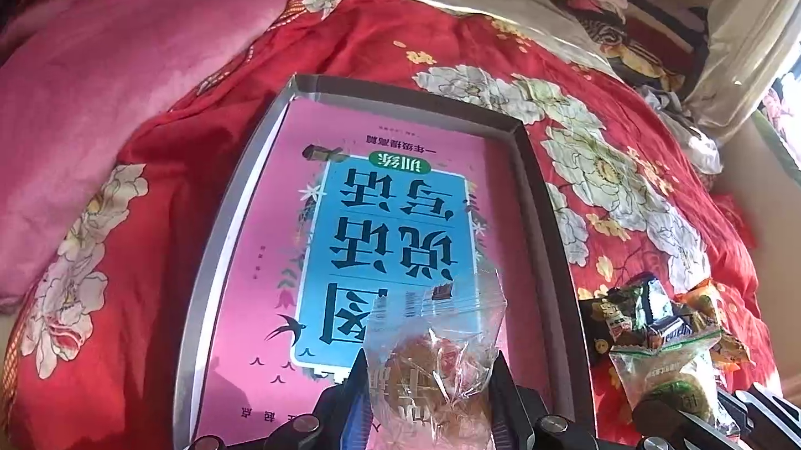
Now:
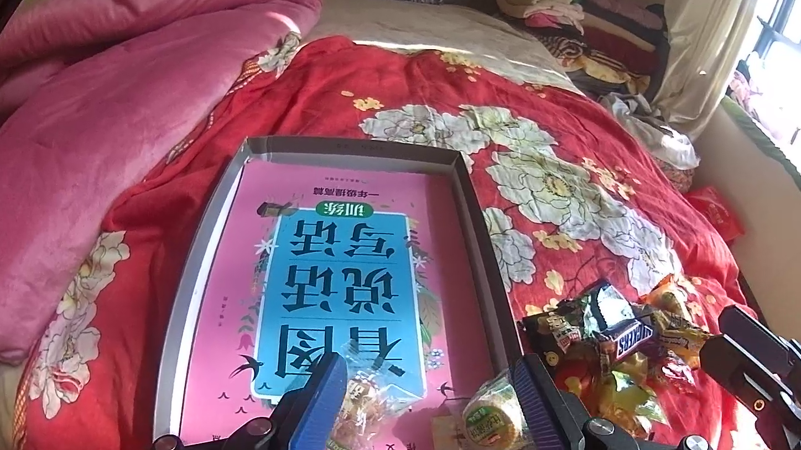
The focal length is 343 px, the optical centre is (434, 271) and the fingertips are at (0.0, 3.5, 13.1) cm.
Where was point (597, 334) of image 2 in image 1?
[647, 327]
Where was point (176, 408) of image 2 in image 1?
[199, 373]
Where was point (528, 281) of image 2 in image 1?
[581, 263]
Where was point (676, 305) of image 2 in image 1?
[711, 310]
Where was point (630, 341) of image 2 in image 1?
[674, 338]
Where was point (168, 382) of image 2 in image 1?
[192, 344]
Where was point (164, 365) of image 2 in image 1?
[189, 324]
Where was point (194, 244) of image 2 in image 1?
[231, 183]
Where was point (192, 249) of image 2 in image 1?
[229, 189]
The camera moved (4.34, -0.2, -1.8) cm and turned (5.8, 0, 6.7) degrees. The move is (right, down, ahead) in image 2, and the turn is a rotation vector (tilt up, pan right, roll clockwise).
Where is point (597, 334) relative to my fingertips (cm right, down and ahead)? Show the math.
In image 1: (647, 327)
Lens distortion: too large to triangulate
Depth ≈ 22.9 cm
Right of the camera ≈ 12.0 cm
Down from the camera ≈ 4.6 cm
From the fingertips = (right, down, depth) − fingertips = (12.0, 4.6, 22.9) − (0.0, 3.5, 13.1) = (12.0, 1.1, 9.8) cm
Between the fingers? no
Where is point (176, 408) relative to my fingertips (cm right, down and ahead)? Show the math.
In image 1: (199, 373)
Lens distortion: too large to triangulate
Depth ≈ 15.5 cm
Right of the camera ≈ -16.0 cm
Down from the camera ≈ 8.6 cm
From the fingertips = (right, down, depth) − fingertips = (-16.0, 8.6, 15.5) − (0.0, 3.5, 13.1) = (-16.0, 5.1, 2.4) cm
Between the fingers? no
